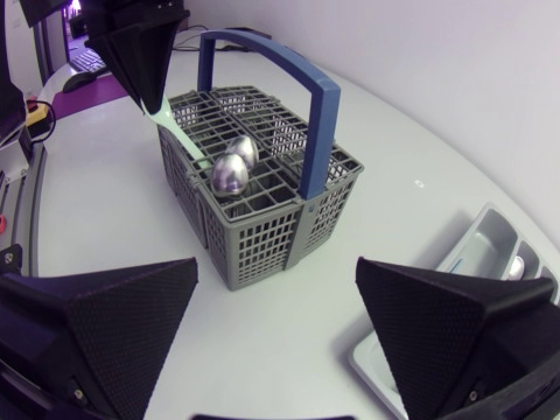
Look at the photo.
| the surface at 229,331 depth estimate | 23.9cm |
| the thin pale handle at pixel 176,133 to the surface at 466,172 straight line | 61.0cm |
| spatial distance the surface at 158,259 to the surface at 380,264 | 26.5cm |
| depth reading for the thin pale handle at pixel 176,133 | 20.2cm |
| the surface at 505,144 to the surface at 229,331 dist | 70.0cm |
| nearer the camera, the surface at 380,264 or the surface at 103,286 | The surface at 103,286 |
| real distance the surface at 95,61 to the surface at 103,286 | 116.6cm |
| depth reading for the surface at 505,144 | 46.0cm |
